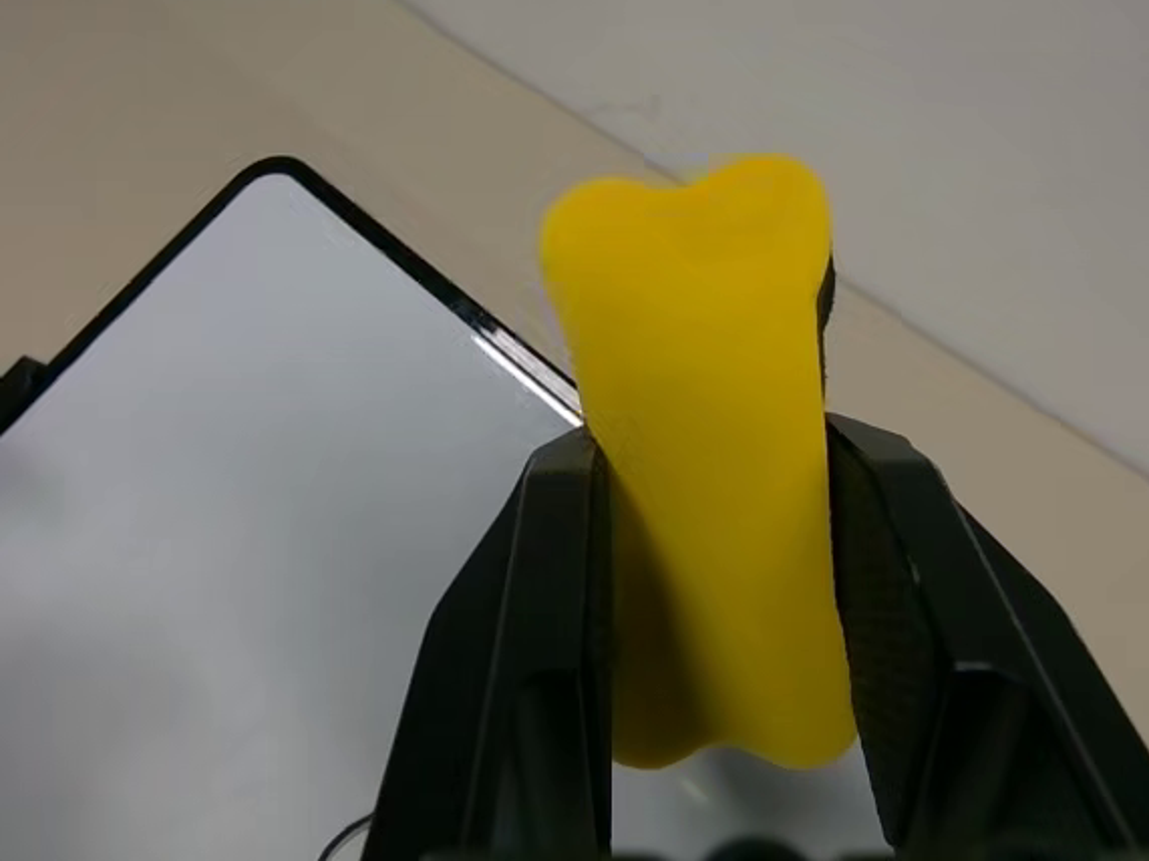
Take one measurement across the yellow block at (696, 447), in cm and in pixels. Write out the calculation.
Real size ~ 6.6 cm
Opposite edges: (683, 185), (711, 745)
Size in pixels = sqrt((711 - 683)**2 + (745 - 185)**2) = 561 px
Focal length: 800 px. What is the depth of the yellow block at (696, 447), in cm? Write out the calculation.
Depth = focal length * real size / size in pixels = 800 * 6.6 / 561 = 9.4 cm
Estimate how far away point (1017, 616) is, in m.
0.066
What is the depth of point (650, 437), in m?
0.086
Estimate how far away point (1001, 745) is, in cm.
6.4
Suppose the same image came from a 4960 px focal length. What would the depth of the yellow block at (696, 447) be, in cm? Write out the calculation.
Depth = focal length * real size / size in pixels = 4960 * 6.6 / 561 = 58.4 cm
